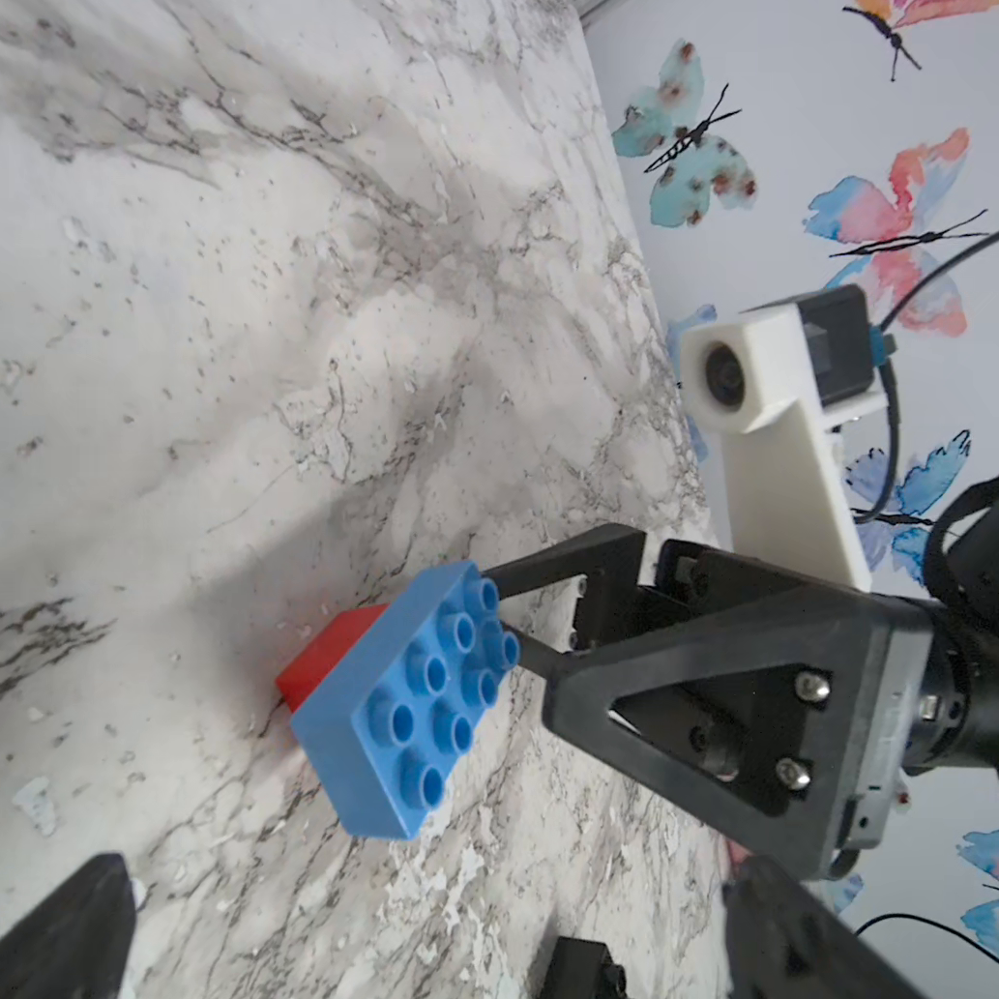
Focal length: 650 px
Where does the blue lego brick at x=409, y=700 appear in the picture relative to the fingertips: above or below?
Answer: Above.
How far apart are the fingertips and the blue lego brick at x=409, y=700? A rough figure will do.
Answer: 2 inches.
